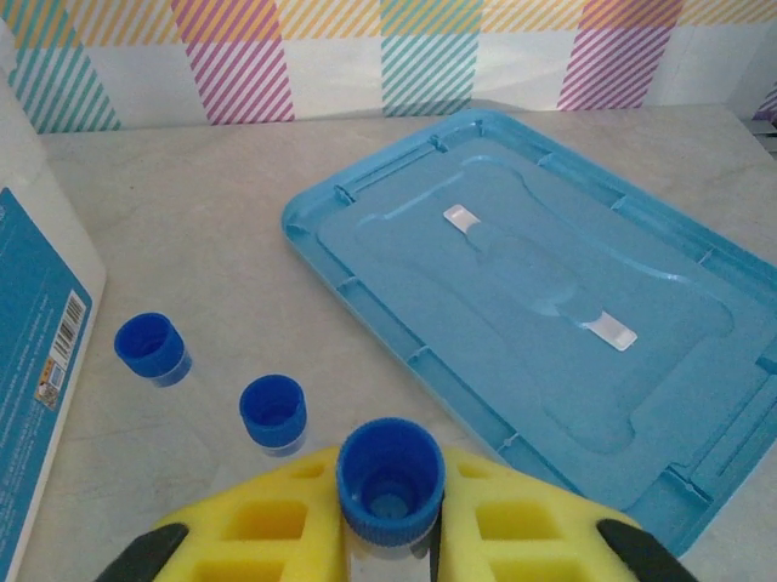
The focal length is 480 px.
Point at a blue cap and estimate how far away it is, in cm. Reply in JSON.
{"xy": [390, 469], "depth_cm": 8.1}
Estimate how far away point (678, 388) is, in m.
0.285
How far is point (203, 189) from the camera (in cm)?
41.2
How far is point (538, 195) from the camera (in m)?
0.392
